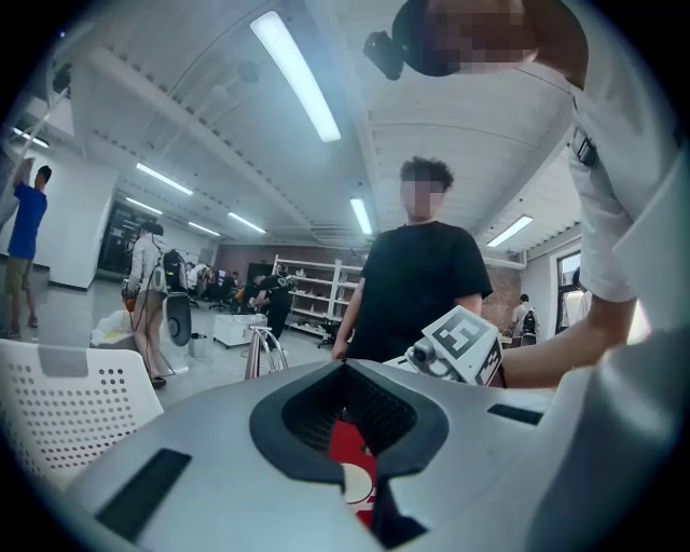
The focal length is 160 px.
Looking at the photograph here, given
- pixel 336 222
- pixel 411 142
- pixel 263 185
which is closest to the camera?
pixel 411 142

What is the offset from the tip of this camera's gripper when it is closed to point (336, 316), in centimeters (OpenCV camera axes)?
(-18.1, 100.2, 418.5)

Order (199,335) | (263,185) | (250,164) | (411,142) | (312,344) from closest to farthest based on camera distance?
1. (411,142)
2. (199,335)
3. (250,164)
4. (263,185)
5. (312,344)

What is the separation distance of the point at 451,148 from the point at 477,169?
1.717 ft

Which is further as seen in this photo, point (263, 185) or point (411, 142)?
point (263, 185)

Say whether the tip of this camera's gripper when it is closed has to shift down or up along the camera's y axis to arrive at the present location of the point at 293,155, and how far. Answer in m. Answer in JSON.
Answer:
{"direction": "up", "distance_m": 1.834}

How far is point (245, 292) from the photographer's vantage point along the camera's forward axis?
394.0 cm

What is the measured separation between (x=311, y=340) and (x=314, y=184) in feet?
11.014

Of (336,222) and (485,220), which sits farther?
(336,222)

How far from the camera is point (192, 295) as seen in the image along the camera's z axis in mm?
4047

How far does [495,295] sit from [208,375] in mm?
5762

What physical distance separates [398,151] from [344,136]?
2.253ft

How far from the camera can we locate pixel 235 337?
2319 mm

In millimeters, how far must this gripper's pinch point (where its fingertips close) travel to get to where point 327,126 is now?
1779

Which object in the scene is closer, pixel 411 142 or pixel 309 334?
pixel 411 142

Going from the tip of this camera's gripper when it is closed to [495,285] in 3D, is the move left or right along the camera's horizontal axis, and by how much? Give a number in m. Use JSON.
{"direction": "right", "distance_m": 3.884}

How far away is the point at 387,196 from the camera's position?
2661 mm

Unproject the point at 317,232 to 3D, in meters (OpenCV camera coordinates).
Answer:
(-0.729, -1.268, 4.481)

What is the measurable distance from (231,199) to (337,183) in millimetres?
2839

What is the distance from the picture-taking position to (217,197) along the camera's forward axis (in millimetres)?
3299

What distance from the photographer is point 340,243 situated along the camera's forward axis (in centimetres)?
458.3

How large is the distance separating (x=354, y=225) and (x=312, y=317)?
2.748 meters

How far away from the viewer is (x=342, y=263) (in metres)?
4.718

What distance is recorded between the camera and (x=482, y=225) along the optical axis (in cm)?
244.2

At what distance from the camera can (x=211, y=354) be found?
6.193ft

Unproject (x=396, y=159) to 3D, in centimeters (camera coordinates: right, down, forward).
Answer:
(69.1, -154.8, 180.7)

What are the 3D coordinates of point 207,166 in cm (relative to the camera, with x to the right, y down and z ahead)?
(-252.3, -206.2, 215.6)
